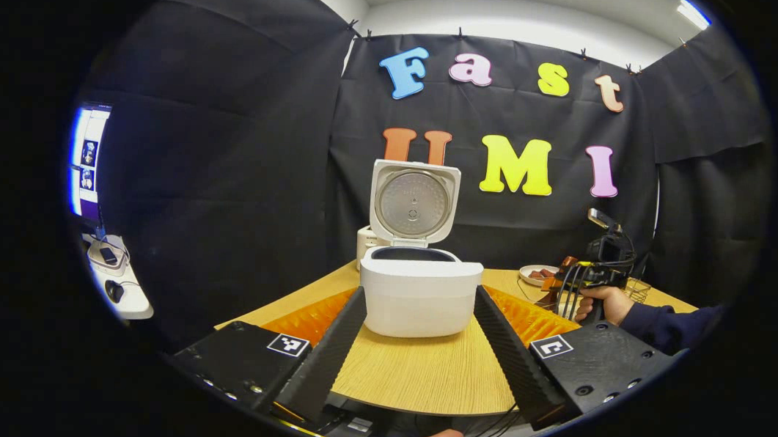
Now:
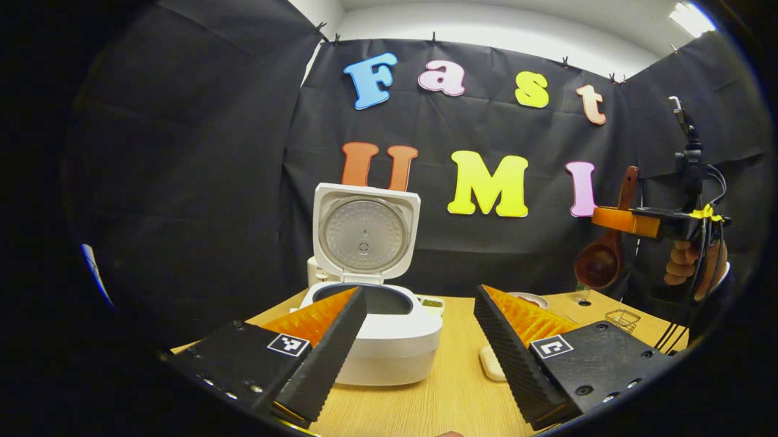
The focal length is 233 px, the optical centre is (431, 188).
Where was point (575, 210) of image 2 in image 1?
[594, 191]
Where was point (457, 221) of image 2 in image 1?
[487, 198]
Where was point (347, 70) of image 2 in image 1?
[383, 63]
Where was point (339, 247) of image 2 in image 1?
[391, 214]
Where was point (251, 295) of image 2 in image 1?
[297, 269]
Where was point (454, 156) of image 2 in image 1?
[485, 140]
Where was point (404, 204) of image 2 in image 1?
[447, 177]
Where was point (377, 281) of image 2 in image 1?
[422, 245]
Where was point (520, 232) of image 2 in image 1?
[545, 209]
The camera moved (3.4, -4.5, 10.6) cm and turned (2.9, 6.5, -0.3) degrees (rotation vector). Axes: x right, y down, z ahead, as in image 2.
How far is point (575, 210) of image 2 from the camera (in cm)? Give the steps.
Same point in image 1: (594, 191)
Lens distortion: too large to triangulate
Depth by eye ≈ 91.0 cm
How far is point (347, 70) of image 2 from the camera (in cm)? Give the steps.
Same point in image 1: (383, 63)
Lens distortion: too large to triangulate
Depth by eye ≈ 97.0 cm
